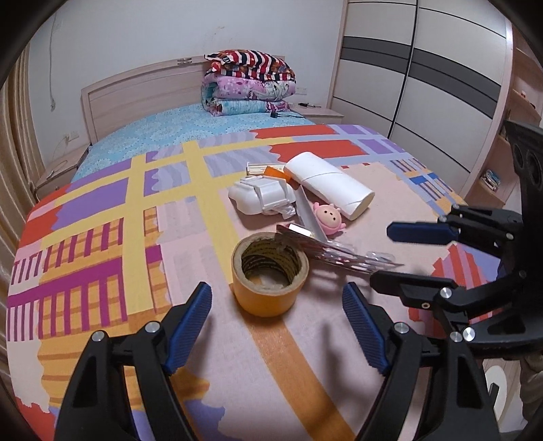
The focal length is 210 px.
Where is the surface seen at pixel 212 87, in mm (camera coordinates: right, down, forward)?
(-488, -1095, 1242)

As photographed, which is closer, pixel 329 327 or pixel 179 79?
pixel 329 327

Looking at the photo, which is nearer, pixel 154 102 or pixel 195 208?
pixel 195 208

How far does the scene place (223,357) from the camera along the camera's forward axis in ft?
0.381

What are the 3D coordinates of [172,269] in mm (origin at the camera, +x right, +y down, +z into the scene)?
(-86, 31, 154)

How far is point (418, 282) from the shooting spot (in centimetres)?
9.5

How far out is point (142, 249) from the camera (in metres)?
0.162

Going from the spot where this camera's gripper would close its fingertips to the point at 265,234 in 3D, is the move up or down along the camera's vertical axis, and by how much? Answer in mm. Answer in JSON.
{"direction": "up", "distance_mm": 33}

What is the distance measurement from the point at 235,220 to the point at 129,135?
4.661ft

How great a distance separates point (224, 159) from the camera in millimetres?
270

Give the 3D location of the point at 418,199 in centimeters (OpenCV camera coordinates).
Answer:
(22.2, -5.1, 26.9)

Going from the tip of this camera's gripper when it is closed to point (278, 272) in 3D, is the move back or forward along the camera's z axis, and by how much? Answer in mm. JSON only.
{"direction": "forward", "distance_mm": 34}

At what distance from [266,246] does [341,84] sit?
2.375m

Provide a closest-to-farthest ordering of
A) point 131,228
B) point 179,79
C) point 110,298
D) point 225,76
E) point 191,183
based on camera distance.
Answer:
point 110,298 → point 131,228 → point 191,183 → point 225,76 → point 179,79

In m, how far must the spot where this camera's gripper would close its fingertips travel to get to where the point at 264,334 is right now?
0.037

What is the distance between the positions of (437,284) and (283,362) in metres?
0.107

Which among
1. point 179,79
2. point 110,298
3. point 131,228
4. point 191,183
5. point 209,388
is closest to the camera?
point 209,388

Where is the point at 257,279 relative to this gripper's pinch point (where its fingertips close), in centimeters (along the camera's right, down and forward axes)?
(-1.5, 0.2, 2.9)

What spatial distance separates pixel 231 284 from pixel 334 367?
0.098m

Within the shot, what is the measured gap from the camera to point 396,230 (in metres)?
0.144

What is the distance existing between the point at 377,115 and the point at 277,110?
0.979 metres

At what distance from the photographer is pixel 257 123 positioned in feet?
3.790

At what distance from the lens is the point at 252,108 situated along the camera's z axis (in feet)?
4.208

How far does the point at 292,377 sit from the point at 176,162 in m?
0.288

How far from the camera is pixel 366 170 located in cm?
29.8

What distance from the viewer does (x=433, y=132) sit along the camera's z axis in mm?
1166

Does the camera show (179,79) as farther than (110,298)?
Yes
